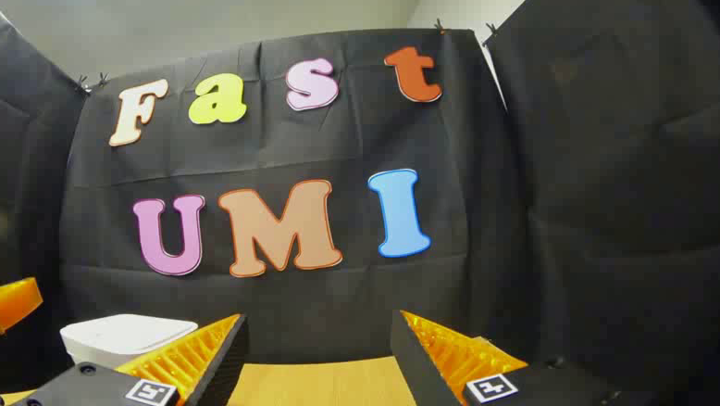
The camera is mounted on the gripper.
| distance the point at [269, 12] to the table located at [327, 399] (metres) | 2.56 |
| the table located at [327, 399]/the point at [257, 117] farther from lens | point at [257, 117] |
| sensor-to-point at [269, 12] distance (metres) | 1.81 |
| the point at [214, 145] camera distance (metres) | 0.99 |
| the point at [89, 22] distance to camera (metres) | 1.07 |
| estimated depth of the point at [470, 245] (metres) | 0.92 |
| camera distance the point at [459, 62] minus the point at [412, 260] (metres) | 0.19 |
